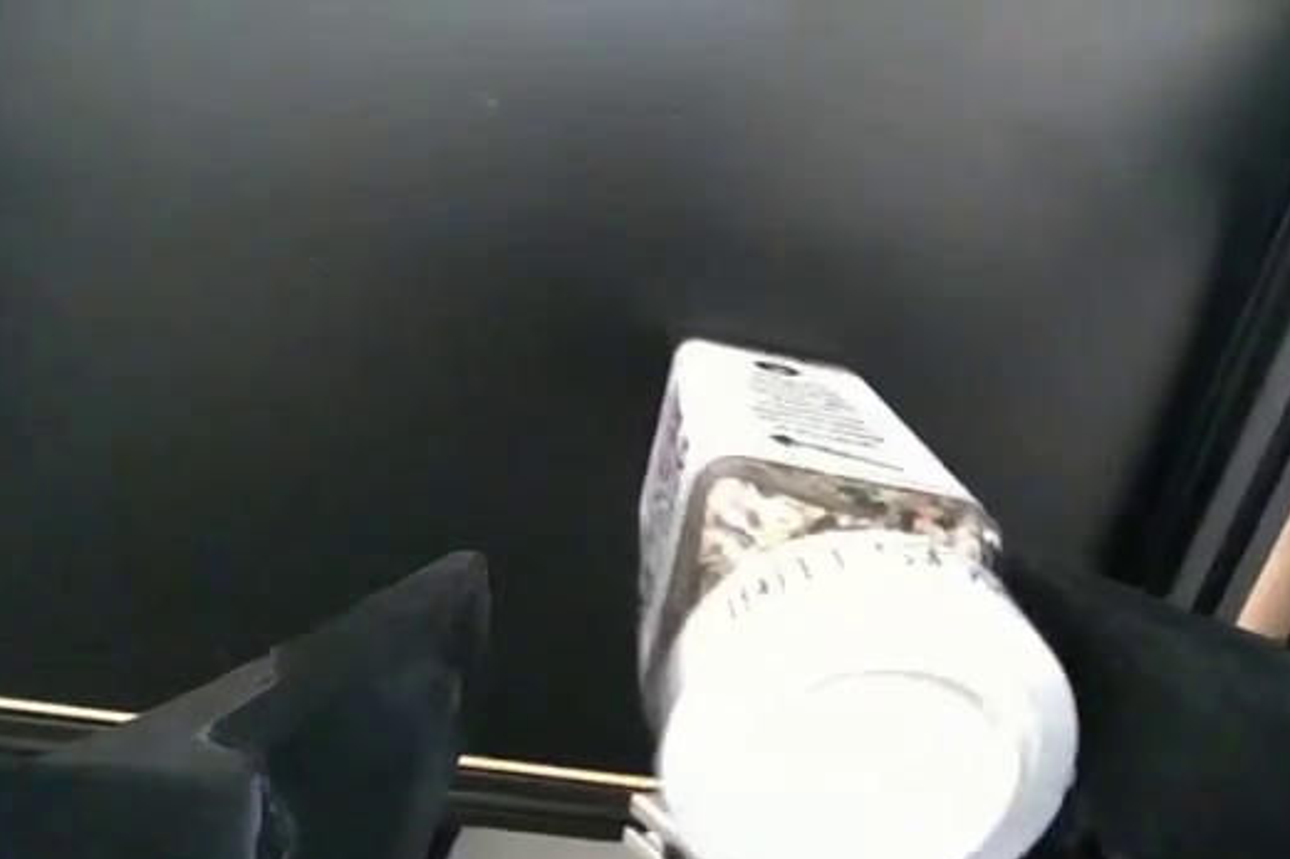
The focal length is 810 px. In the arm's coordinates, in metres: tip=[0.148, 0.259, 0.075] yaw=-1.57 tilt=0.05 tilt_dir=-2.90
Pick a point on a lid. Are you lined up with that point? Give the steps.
Lid: at (872, 733)
Spot straight below the gripper: (754, 586)
Error right in the picture ≈ 0.007 m
Error up in the picture ≈ 0.008 m (measured parallel to the ground, though from here the point appears below the landing spot)
Picture right, in the arm's axes = (cos(yaw), sin(yaw)) = (cos(-1.57), sin(-1.57)) = (0.001, -1.000)
Picture up, in the arm's axes = (-sin(yaw), cos(yaw)) = (1.000, 0.001)
Move = error right · picture right + error up · picture up = 0.007 · (0.001, -1.000) + 0.008 · (1.000, 0.001) = (0.008, -0.007) m
Target = tip + move = (0.148, 0.259) + (0.008, -0.007) = (0.156, 0.252) m
Length of the move = √(0.008² + (-0.007)²) = 0.011 m
Lined up (within 0.02 m)? 0.011 < 0.02, so yes
